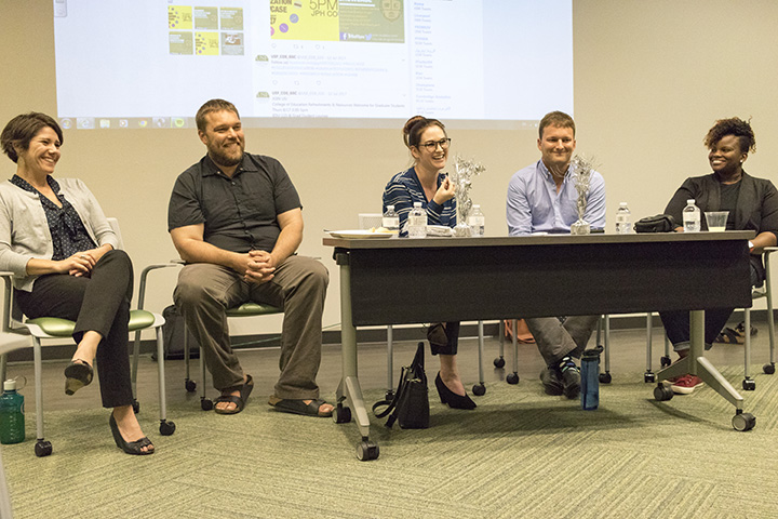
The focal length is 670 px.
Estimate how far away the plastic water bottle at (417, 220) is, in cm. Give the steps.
Edges: (417, 201), (416, 238)
Physical span ≈ 13.0 cm
Span in pixels = √((417 - 416)² + (238 - 201)²) = 37 px
Distance = focal length × physical span / span in pixels = 670 × 13.0 / 37 = 235.4 cm
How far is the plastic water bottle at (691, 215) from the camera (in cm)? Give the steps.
Edges: (691, 198), (692, 232)
Physical span ≈ 12.6 cm
Span in pixels = √((692 - 691)² + (232 - 198)²) = 34 px
Distance = focal length × physical span / span in pixels = 670 × 12.6 / 34 = 248.3 cm
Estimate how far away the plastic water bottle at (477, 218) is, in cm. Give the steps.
Edges: (476, 204), (476, 236)
Physical span ≈ 12.3 cm
Span in pixels = 236 - 204 = 32 px
Distance = focal length × physical span / span in pixels = 670 × 12.3 / 32 = 257.5 cm
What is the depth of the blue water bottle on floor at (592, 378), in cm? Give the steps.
Edges: (592, 348), (588, 410)
Physical span ≈ 24.8 cm
Span in pixels = √((592 - 588)² + (410 - 348)²) = 62 px
Distance = focal length × physical span / span in pixels = 670 × 24.8 / 62 = 268.0 cm
